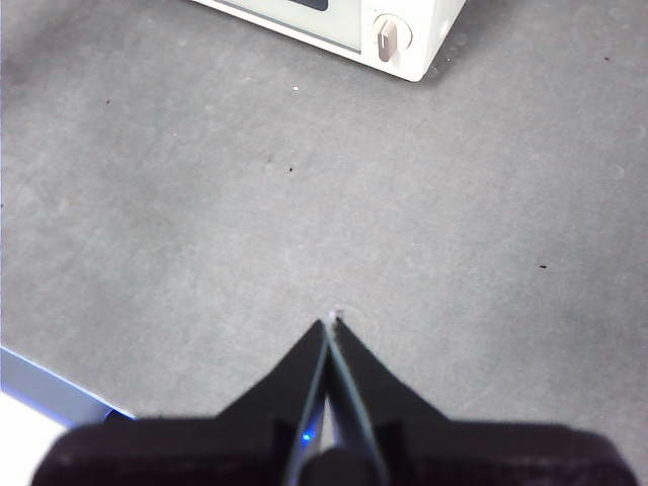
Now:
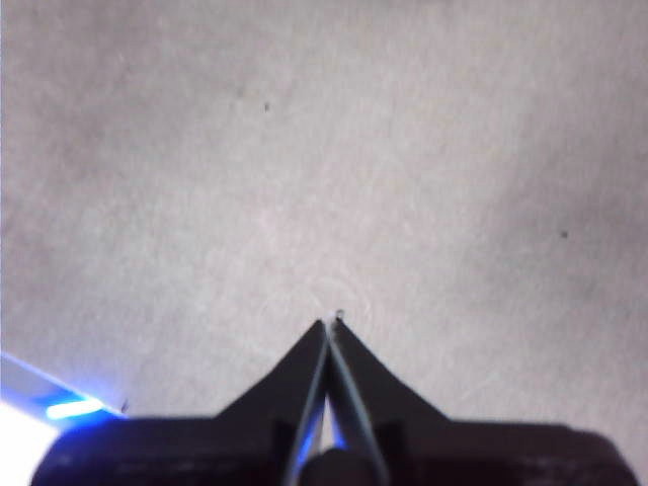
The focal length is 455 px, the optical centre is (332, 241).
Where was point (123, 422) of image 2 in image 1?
on the gripper
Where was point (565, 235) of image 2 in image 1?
[543, 267]
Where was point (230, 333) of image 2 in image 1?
[256, 353]
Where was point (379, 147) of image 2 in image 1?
[382, 198]
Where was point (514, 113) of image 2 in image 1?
[492, 172]
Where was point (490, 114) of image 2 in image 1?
[472, 173]
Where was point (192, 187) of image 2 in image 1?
[228, 231]
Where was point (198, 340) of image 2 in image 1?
[228, 359]
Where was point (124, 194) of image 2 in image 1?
[170, 237]
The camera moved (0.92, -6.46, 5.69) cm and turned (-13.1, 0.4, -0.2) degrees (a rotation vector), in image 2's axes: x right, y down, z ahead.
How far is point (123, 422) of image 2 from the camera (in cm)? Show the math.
In image 1: it moves with the camera, so can't triangulate
Depth ≈ 5.7 cm
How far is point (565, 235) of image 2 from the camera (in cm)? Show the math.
In image 1: (543, 267)
Lens distortion: small
With the camera's turn undone = (543, 267) rotated by (13.1, -0.4, 0.2) degrees = (542, 163)
Shift in y = 163 - 235 = -72 px
Pixels from centre = 163 - 241 = -78 px
Depth = (focal length × move down - pixels from centre × move ahead) / shift = (455 × (-6.46) - (-78) × 5.69) / (-72) = (-2939.3 - (-443.82)) / (-72) = -2495.48 / (-72) = 34.7 cm
